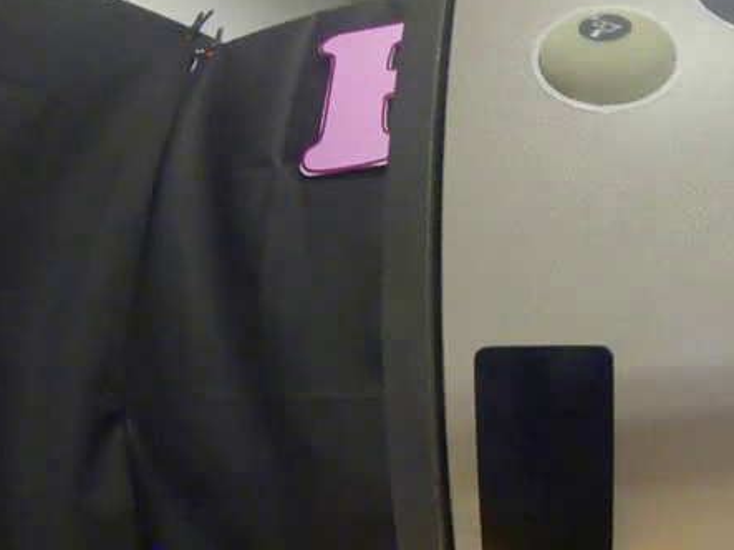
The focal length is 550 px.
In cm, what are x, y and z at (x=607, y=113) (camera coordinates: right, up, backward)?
(6.4, 5.5, -13.5)

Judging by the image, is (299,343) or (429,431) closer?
(429,431)

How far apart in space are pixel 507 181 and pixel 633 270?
46mm

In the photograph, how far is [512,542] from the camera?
96 millimetres

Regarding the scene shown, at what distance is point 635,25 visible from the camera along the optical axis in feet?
0.447

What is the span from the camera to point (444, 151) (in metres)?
0.157

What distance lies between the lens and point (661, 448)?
0.366ft

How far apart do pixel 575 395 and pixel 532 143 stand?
0.086 meters

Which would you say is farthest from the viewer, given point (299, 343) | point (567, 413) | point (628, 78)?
point (299, 343)

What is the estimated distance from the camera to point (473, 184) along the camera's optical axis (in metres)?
0.150

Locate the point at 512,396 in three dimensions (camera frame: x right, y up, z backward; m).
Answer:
(0.029, -0.028, -0.102)

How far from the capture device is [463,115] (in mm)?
157

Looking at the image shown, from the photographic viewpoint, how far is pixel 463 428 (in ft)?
0.449

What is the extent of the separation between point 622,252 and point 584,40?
81 millimetres

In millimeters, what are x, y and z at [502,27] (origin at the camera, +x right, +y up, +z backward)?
(37, 96, -158)

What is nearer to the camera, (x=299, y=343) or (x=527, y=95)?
(x=527, y=95)

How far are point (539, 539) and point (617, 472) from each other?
1.47 inches

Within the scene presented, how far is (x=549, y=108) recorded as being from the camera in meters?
0.144

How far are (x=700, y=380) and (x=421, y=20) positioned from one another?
16.3cm

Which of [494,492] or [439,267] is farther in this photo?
[439,267]

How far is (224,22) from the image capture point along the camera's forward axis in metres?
0.408

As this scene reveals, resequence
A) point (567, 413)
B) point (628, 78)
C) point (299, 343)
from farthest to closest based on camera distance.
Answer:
point (299, 343)
point (628, 78)
point (567, 413)

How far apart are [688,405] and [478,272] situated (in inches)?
2.76
